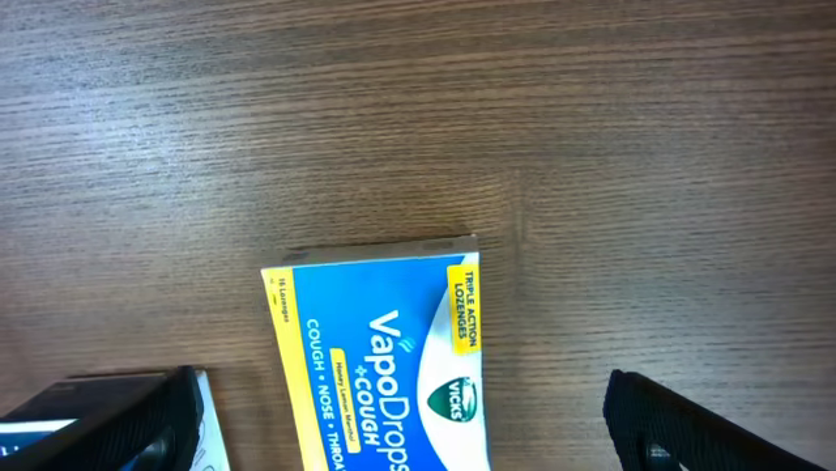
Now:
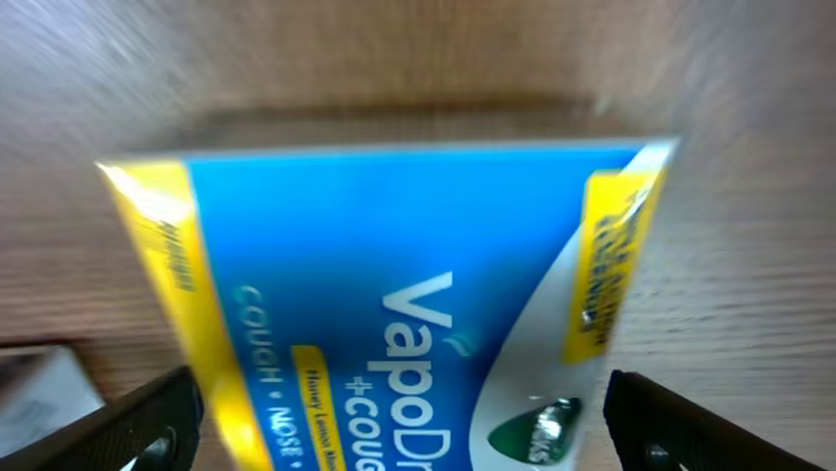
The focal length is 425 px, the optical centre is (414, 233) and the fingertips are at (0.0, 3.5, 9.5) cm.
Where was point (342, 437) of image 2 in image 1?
[354, 404]
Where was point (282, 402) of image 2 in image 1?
[324, 382]
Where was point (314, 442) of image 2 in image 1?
[340, 409]
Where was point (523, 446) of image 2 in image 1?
[447, 408]
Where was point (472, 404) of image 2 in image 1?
[416, 380]
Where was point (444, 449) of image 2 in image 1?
[406, 411]
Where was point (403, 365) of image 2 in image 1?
[380, 357]
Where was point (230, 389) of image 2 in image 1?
[300, 375]
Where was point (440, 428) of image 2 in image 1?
[402, 396]
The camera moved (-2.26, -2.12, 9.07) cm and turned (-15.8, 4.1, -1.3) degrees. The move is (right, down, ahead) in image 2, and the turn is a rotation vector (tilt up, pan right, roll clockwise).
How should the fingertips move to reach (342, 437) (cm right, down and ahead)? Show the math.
In image 1: (354, 404)
Lens distortion: small
Without the rotation = (354, 404) rotated by (15.8, -4.1, 1.3) degrees = (325, 278)
Disparity in y = 278 - 437 = -159 px
Pixels from centre = 278 - 233 = 45 px
Depth = (focal length · move down - pixels from centre · move ahead) / disparity = (425 · (-2.12) - 45 · 9.07) / (-159) = (-901 - 408.15) / (-159) = -1309.15 / (-159) = 8.2 cm
Right of the camera = (x - centre x) · depth / focal length = (342 - 414) · 8.2 / 425 = -1.4 cm
Down from the camera = (y - centre y) · depth / focal length = (437 - 233) · 8.2 / 425 = 3.9 cm
Offset = (right, down, depth) - fingertips = (-1.4, 3.9, 8.2) - (0.0, 3.5, 9.5) = (-1.4, 0.4, -1.3) cm
If I closed now, would that point be between the fingertips? yes
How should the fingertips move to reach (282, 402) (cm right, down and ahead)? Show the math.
In image 1: (324, 382)
Lens distortion: small
Without the rotation = (324, 382) rotated by (15.8, -4.1, 1.3) degrees = (295, 258)
Disparity in y = 258 - 402 = -144 px
Pixels from centre = 258 - 233 = 25 px
Depth = (focal length · move down - pixels from centre · move ahead) / disparity = (425 · (-2.12) - 25 · 9.07) / (-144) = (-901 - 226.75) / (-144) = -1127.75 / (-144) = 7.8 cm
Right of the camera = (x - centre x) · depth / focal length = (282 - 414) · 7.8 / 425 = -2.4 cm
Down from the camera = (y - centre y) · depth / focal length = (402 - 233) · 7.8 / 425 = 3.1 cm
Offset = (right, down, depth) - fingertips = (-2.4, 3.1, 7.8) - (0.0, 3.5, 9.5) = (-2.4, -0.4, -1.7) cm
If I closed now, would that point be between the fingertips? maybe
